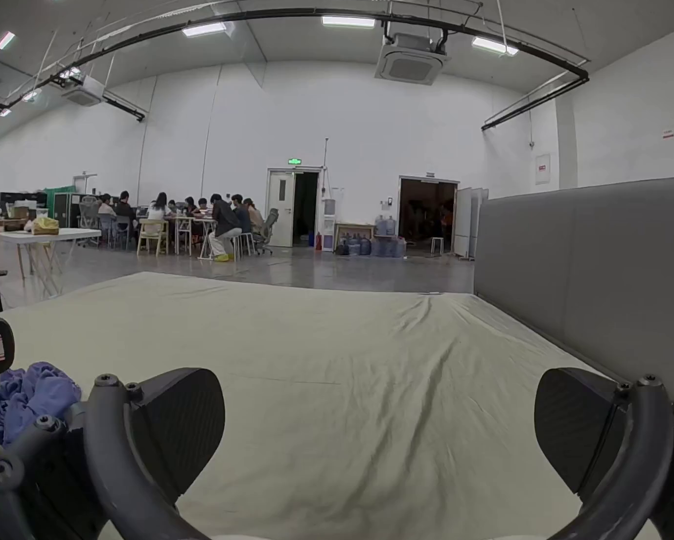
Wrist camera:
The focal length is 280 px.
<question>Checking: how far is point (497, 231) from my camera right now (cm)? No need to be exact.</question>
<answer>Depth: 111cm.</answer>
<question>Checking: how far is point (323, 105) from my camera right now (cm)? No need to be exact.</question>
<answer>Depth: 652cm.</answer>
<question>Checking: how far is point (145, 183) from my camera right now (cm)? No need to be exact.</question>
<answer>Depth: 702cm.</answer>
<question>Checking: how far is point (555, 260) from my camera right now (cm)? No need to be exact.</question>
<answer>Depth: 70cm.</answer>
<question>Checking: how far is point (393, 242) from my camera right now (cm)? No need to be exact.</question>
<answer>Depth: 634cm.</answer>
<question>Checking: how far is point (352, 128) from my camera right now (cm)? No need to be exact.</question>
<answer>Depth: 663cm.</answer>
